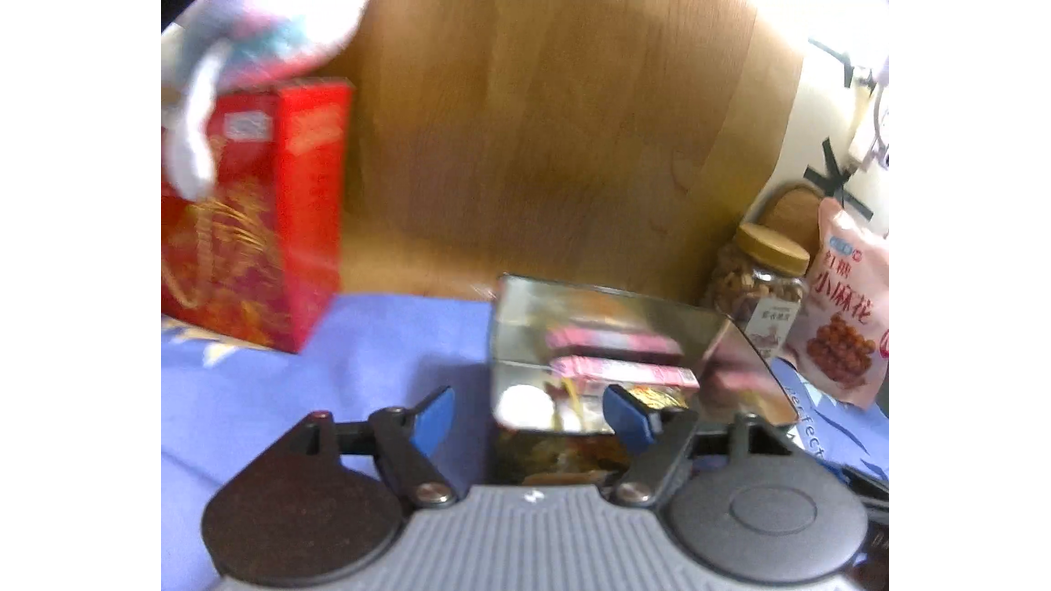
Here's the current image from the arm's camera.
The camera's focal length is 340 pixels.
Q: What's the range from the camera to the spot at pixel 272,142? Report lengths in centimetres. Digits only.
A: 12.9
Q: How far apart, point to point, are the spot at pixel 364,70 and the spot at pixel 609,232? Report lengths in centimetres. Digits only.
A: 27.2
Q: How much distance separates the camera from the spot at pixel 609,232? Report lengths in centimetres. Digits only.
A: 31.7
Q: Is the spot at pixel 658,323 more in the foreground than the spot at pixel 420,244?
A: Yes
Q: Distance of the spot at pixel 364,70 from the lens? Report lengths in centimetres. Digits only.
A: 19.9
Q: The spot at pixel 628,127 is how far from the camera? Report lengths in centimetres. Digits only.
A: 25.2
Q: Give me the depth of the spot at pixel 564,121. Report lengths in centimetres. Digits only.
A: 24.8
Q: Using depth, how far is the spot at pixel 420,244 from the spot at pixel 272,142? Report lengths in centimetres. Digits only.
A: 18.2
